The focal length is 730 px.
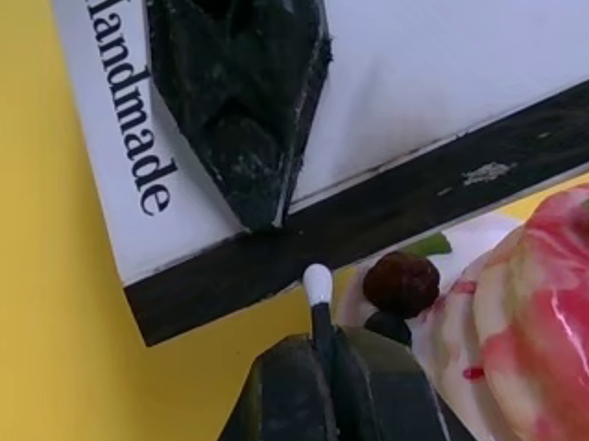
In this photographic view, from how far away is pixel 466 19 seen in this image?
114 mm

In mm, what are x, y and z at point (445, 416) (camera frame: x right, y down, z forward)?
(16, 20, 73)

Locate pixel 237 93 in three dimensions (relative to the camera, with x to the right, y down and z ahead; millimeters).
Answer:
(-9, -19, 111)

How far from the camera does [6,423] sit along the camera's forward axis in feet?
0.548

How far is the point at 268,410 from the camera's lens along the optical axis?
7.1 centimetres

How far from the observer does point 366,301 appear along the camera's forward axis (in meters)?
0.201

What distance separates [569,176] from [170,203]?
0.204 feet

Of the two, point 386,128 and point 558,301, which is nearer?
point 386,128

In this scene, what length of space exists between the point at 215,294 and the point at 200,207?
0.048ft

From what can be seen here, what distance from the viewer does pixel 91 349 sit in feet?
0.605

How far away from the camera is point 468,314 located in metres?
0.182

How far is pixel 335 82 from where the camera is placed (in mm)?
115

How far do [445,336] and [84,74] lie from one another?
0.109 m

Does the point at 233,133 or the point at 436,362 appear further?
the point at 436,362

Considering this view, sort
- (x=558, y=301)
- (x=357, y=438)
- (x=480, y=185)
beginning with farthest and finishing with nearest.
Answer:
1. (x=558, y=301)
2. (x=480, y=185)
3. (x=357, y=438)

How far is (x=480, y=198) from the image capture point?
10.9 cm

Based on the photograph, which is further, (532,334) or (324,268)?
(532,334)

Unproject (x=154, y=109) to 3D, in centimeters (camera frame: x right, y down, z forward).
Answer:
(-2.4, -1.9, 12.5)

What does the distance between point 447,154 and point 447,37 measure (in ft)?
0.059

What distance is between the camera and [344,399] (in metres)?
0.078

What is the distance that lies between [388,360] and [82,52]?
0.085m

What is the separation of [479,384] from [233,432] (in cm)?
11.3

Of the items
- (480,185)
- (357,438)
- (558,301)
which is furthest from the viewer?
(558,301)
